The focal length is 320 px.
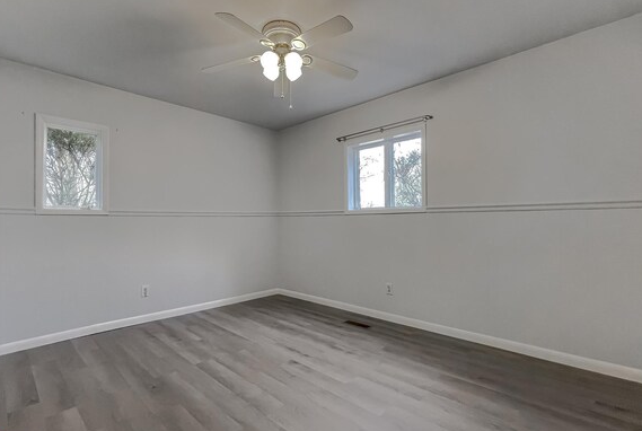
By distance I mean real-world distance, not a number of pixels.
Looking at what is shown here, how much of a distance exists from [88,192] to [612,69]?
15.7 ft

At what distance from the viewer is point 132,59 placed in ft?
9.14

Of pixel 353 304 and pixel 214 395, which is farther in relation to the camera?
pixel 353 304

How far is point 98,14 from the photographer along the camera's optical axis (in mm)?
2180

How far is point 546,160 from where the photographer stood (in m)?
2.69

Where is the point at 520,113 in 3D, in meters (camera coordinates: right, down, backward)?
(1.74, -0.89, -2.81)

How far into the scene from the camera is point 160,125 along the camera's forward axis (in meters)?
3.79

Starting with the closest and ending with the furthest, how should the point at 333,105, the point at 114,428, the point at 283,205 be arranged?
the point at 114,428 → the point at 333,105 → the point at 283,205

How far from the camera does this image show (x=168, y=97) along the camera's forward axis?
3693 millimetres

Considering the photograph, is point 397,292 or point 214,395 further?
point 397,292

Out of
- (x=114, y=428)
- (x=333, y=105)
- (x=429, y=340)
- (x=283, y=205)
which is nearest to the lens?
(x=114, y=428)

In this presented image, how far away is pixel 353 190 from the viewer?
4.24m

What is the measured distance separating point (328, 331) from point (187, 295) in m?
1.91

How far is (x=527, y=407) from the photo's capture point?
198 centimetres

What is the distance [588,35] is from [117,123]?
442cm

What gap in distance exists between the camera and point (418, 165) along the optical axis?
3.56 metres

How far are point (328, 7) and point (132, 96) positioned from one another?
2599 mm

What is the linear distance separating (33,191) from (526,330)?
4.62 m

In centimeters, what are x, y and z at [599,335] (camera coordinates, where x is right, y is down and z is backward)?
(210, 91, -244)

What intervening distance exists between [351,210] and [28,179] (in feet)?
11.0

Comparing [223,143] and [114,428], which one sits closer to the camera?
[114,428]

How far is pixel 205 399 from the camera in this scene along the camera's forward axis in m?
2.03

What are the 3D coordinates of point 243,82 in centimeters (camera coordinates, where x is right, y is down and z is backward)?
(-82, -139, -332)
